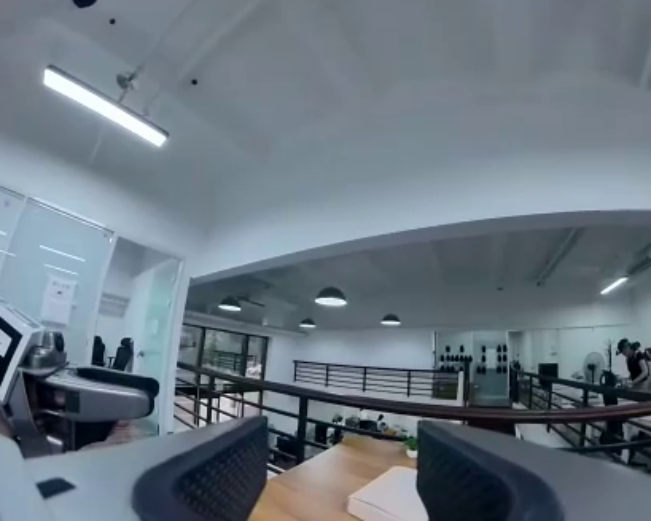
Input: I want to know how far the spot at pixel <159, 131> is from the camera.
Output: Roughly 1.715 m.
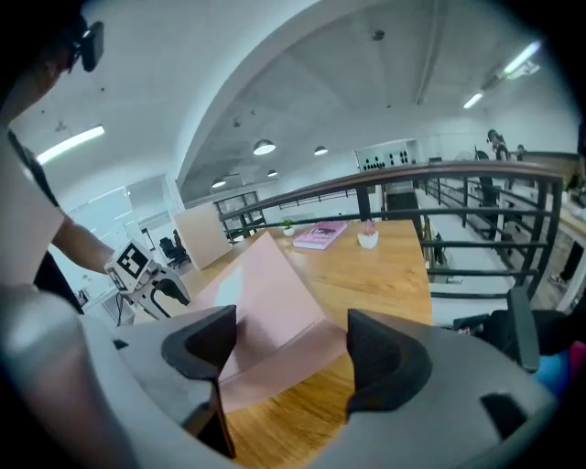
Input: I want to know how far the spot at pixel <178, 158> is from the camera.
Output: Roughly 1.935 m.
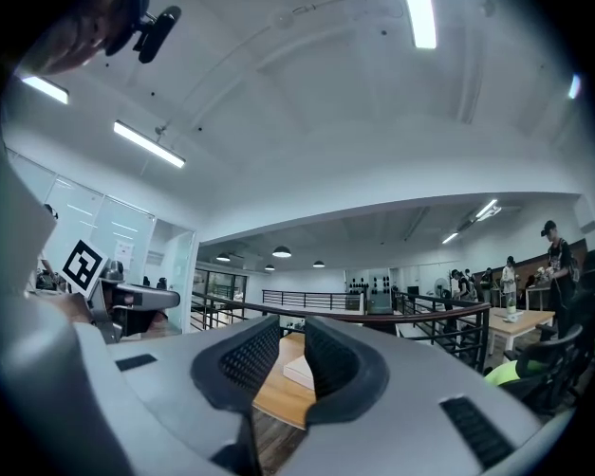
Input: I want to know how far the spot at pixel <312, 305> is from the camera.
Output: Roughly 7.128 m.
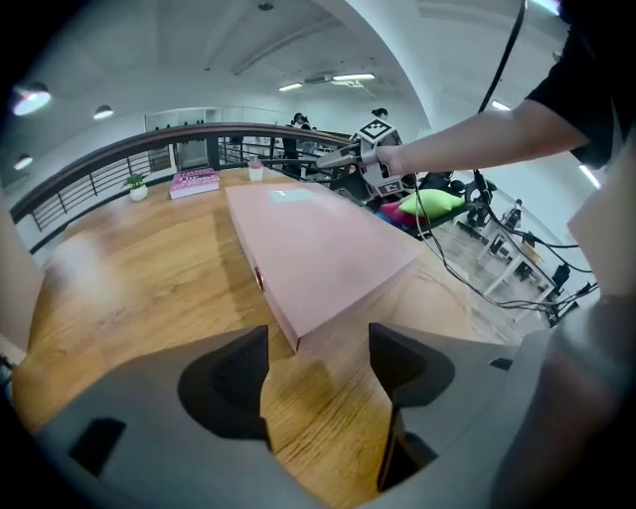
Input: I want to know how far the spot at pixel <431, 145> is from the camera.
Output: Roughly 0.197 m.
